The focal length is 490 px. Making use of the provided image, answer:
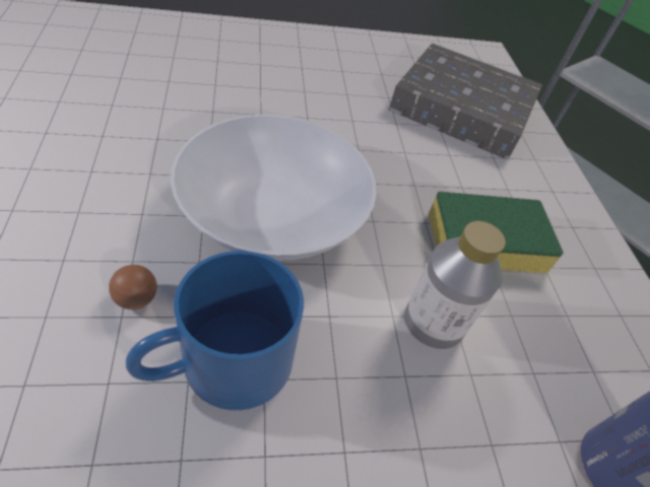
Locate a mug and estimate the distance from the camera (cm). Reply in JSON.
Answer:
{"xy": [230, 322], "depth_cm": 40.7}

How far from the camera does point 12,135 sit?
51.8 cm

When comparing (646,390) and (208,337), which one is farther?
(646,390)

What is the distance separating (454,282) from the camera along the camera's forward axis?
14.31 inches

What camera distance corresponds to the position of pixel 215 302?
0.392 metres

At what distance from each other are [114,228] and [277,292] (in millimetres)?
186

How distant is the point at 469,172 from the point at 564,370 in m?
0.253

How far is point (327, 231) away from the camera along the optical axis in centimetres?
47.8

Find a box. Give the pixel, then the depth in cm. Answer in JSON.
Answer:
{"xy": [466, 99], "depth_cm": 62.0}

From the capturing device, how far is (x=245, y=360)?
306 millimetres

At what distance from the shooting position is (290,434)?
359 mm

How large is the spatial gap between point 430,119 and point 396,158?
0.283ft

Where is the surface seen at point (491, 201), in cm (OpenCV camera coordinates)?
(17.1, -4.3, 50.7)

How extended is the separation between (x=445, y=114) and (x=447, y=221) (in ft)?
0.640

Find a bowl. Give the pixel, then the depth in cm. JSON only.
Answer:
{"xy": [273, 186], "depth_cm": 51.8}

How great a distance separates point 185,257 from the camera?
44.8 cm

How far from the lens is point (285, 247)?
0.465m

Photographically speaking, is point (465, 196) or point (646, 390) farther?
point (465, 196)

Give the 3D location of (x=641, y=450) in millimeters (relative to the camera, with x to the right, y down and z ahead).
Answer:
(204, 134, 317)

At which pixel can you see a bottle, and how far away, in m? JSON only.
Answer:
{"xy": [456, 286], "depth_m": 0.363}

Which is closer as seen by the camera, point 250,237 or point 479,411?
point 479,411
